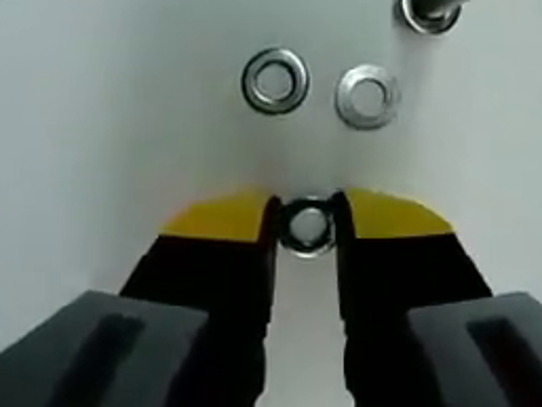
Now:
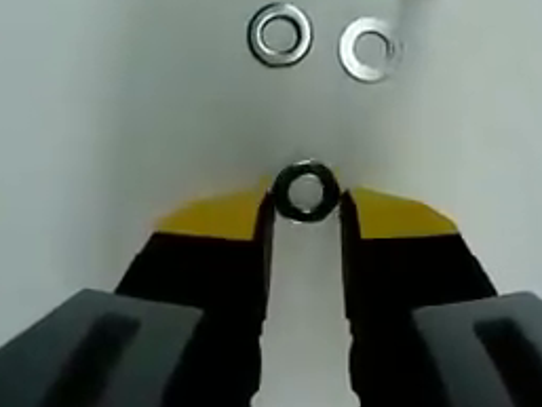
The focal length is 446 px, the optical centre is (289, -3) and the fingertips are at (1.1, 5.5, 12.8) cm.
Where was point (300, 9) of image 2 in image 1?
[296, 55]
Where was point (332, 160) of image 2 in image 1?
[332, 192]
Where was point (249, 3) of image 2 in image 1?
[246, 46]
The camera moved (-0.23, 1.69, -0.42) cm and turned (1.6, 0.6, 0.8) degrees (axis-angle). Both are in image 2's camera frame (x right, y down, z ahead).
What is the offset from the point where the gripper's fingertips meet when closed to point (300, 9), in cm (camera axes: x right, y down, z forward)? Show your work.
Same point in image 1: (296, 55)
Lens distortion: small
Without the rotation = (296, 55) rotated by (-1.6, -0.6, -0.8) degrees = (292, 68)
Shift in y = 68 - 9 = 59 px
Pixels from centre = 68 - (-3) = 71 px
Depth = (focal length * move down - pixels from centre * move ahead) / shift = (446 * 1.69 - 71 * (-0.42)) / 59 = (753.74 - (-29.82)) / 59 = 783.56 / 59 = 13.3 cm
Right of the camera = (x - centre x) * depth / focal length = (300 - 289) * 13.3 / 446 = 0.3 cm
Down from the camera = (y - centre y) * depth / focal length = (9 - (-3)) * 13.3 / 446 = 0.4 cm
From the fingertips = (right, down, depth) - fingertips = (0.3, 0.4, 13.3) - (1.1, 5.5, 12.8) = (-0.8, -5.1, 0.5) cm
If I closed now, would that point be between the fingertips? no
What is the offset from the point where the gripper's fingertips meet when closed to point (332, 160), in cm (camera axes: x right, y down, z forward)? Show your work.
Same point in image 1: (332, 192)
Lens distortion: too large to triangulate
Depth ≈ 12.7 cm
Right of the camera ≈ 1.3 cm
Down from the camera ≈ 4.9 cm
From the fingertips = (right, down, depth) - fingertips = (1.3, 4.9, 12.7) - (1.1, 5.5, 12.8) = (0.2, -0.6, -0.1) cm
If I closed now, would that point be between the fingertips? yes
